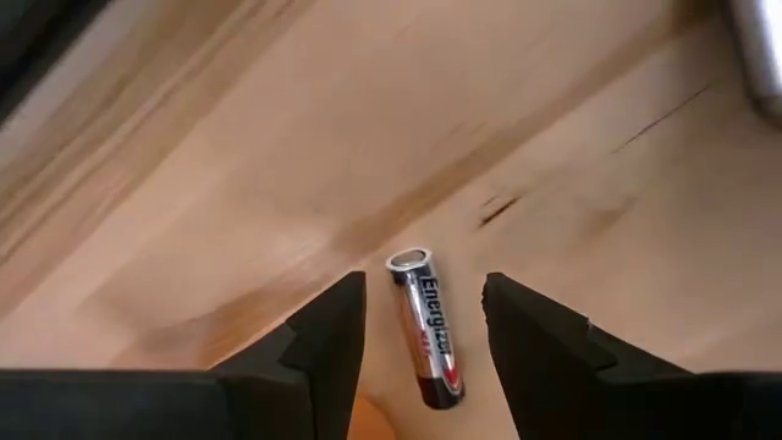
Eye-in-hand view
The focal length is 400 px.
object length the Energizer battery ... 4.9 centimeters
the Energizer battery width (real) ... 1.3 centimeters
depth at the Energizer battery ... 11.5 centimeters
